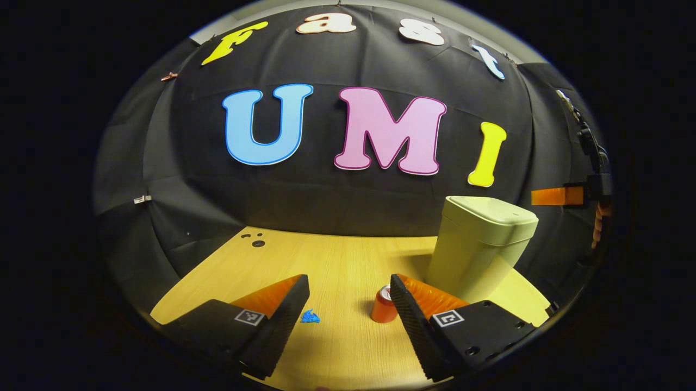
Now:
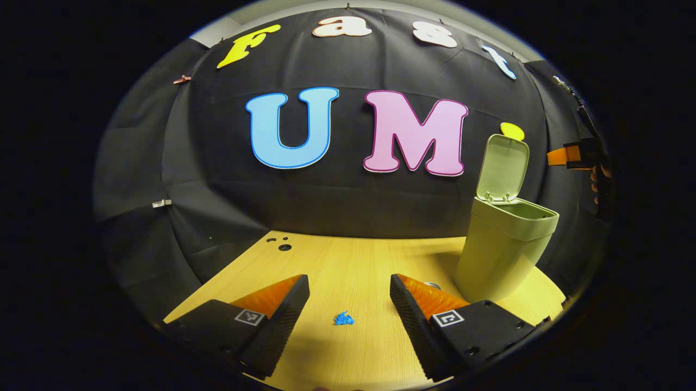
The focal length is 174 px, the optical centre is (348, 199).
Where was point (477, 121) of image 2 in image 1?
[456, 120]
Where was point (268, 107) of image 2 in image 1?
[243, 104]
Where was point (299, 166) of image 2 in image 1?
[271, 163]
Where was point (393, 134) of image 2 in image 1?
[366, 132]
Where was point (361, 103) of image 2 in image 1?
[335, 100]
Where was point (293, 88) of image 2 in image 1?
[269, 85]
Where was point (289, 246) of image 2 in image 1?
[263, 243]
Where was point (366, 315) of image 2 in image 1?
[333, 314]
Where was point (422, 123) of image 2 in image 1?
[396, 120]
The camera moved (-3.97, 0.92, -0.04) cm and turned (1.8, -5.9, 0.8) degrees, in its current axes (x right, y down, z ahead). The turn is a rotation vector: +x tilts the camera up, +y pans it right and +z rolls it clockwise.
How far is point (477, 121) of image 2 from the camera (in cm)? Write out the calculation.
In image 1: (456, 120)
Lens distortion: too large to triangulate
Estimated depth ≈ 43.5 cm
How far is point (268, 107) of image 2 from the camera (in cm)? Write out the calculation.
In image 1: (243, 104)
Lens distortion: too large to triangulate
Estimated depth ≈ 48.9 cm
